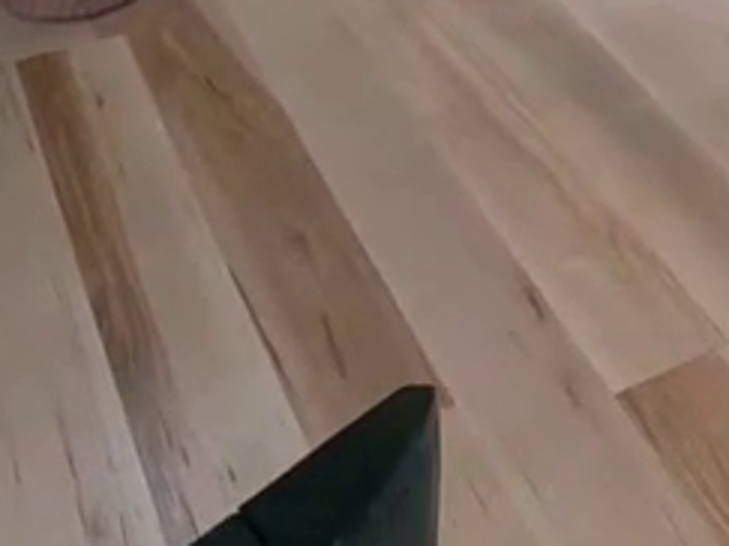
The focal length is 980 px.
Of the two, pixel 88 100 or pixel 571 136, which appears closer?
pixel 571 136

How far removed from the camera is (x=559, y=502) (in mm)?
269

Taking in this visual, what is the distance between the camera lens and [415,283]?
32.8 cm

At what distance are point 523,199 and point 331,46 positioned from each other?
0.12 meters

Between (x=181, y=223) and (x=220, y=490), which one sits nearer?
(x=220, y=490)

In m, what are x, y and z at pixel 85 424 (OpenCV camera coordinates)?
(-0.080, 0.044, 0.303)

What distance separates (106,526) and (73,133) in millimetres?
171

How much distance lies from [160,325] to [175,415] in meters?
0.04

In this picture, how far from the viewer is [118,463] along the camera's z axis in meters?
0.29

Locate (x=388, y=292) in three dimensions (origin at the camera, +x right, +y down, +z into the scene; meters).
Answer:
(0.009, 0.006, 0.326)

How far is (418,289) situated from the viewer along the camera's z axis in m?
0.33

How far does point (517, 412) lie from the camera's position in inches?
11.40

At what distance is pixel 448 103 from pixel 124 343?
0.16 m

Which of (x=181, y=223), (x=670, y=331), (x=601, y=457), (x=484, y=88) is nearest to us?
(x=601, y=457)

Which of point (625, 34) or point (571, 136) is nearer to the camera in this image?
point (571, 136)

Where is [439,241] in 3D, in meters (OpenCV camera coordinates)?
(0.027, -0.011, 0.339)

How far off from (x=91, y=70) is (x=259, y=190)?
0.11 m

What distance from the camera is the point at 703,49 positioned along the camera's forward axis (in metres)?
0.40

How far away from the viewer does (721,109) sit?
374mm

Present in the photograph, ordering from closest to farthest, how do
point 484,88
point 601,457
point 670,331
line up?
point 601,457
point 670,331
point 484,88

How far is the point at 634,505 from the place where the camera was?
266 millimetres

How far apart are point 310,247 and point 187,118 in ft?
0.29

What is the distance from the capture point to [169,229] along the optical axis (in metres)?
0.35
